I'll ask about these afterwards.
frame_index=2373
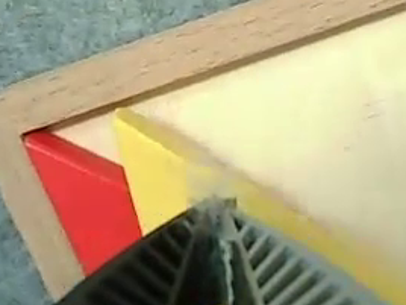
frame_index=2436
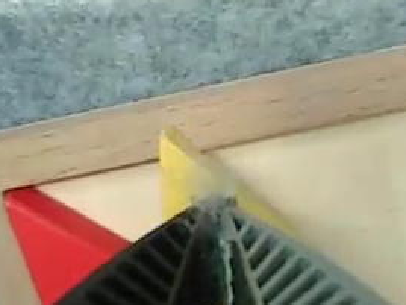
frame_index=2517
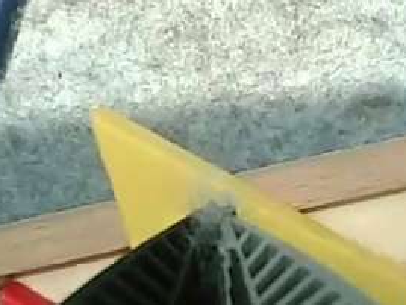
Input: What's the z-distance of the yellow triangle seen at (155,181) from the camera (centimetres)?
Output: 15
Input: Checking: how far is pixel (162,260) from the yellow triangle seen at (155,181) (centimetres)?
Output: 3
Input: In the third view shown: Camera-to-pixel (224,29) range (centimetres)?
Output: 16
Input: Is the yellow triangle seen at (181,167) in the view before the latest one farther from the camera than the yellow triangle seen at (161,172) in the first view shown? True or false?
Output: False.
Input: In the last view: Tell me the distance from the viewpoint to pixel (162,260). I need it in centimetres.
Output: 12
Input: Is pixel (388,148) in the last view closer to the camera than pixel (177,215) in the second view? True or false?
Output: False.
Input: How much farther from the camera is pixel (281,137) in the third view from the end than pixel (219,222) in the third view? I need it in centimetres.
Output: 3
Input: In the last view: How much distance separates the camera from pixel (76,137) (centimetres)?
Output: 16
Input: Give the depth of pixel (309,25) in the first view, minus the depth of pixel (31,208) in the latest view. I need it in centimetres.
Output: -2
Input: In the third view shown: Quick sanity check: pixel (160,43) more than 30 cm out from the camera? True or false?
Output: False.
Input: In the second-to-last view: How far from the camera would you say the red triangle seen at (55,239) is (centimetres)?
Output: 14
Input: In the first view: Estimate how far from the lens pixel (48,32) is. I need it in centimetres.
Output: 16
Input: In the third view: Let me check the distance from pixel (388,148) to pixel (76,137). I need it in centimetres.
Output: 7
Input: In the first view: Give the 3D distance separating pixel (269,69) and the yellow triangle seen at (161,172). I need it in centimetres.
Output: 3
